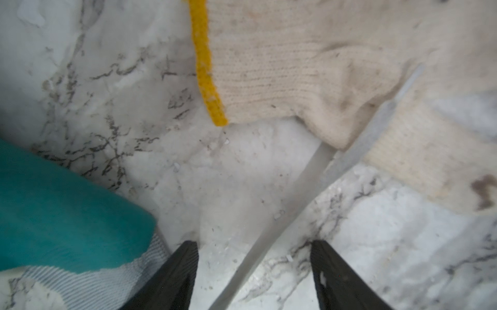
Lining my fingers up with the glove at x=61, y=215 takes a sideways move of 82 millimeters to the left.
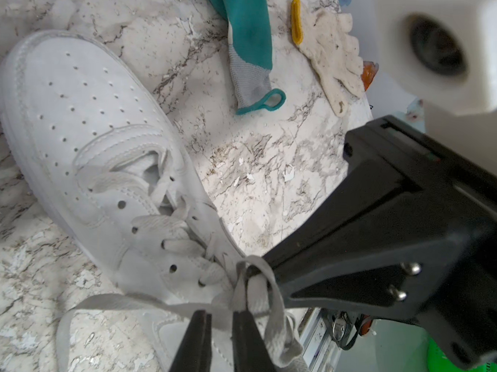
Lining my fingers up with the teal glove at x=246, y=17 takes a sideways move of 25 millimeters to the right.
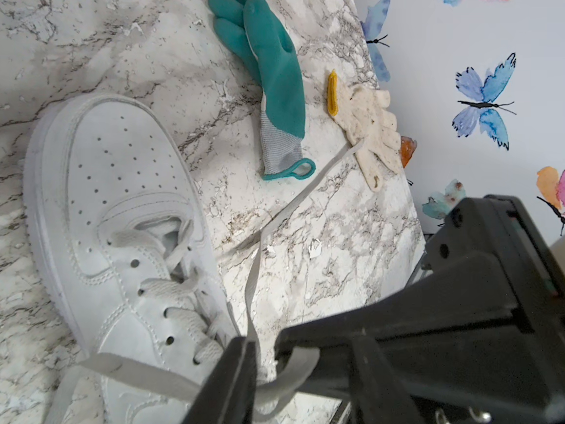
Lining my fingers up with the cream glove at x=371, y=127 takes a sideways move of 110 millimeters to the right.
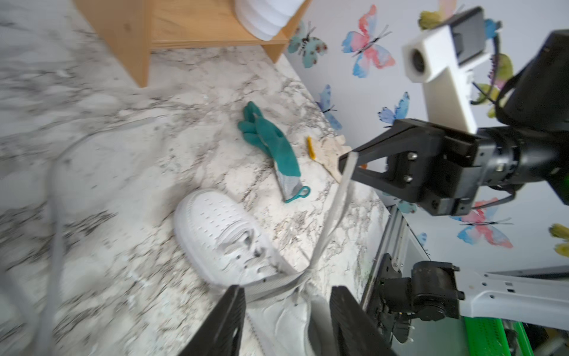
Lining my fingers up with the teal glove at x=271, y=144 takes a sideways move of 29 millimeters to the left.
